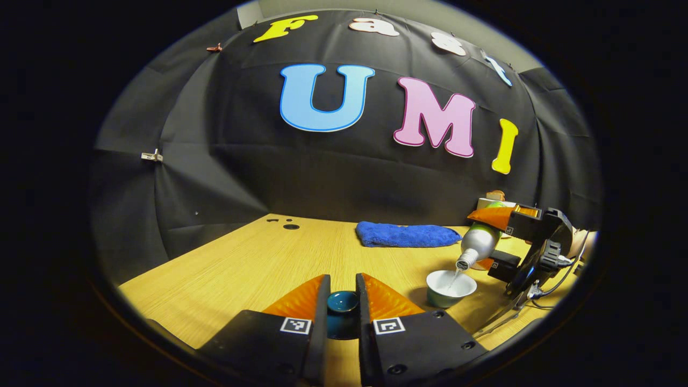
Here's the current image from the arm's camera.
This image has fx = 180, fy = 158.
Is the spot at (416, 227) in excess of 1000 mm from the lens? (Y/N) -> N
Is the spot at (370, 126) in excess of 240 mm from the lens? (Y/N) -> Y
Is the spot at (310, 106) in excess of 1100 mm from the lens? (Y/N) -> N
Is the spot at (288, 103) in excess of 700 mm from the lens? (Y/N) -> N
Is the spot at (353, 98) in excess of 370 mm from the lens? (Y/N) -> Y
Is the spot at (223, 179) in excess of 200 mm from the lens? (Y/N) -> Y
